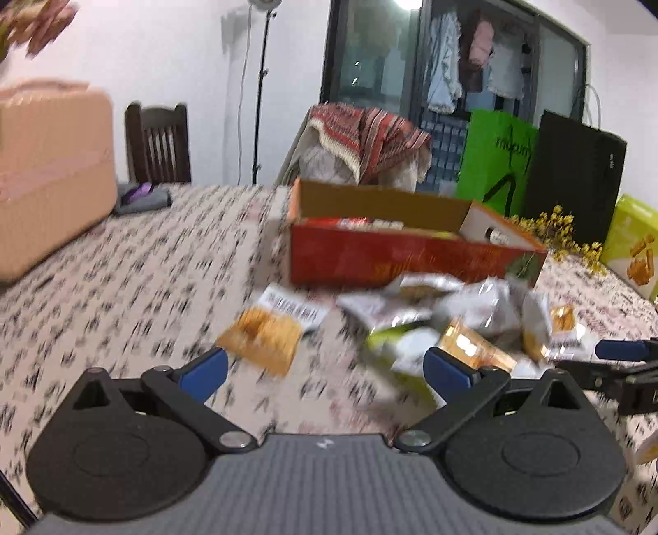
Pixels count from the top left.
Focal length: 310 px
Which is the more faraway one, pixel (179,338) or pixel (517,367)?
Pixel (179,338).
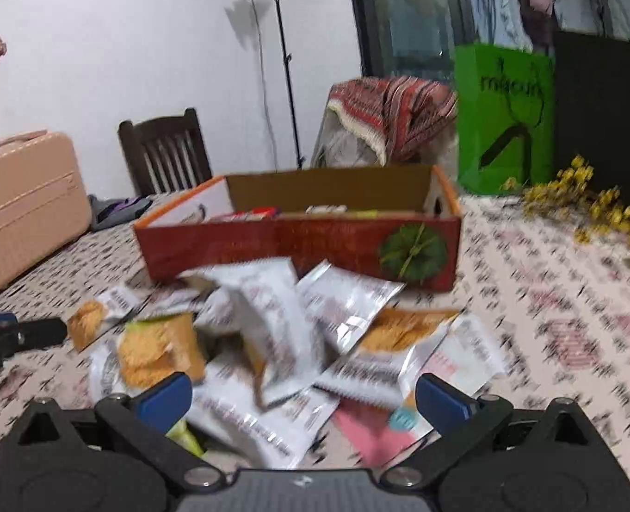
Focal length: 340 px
Which is the more faraway one, pixel (133,201) or pixel (316,344)?
Pixel (133,201).
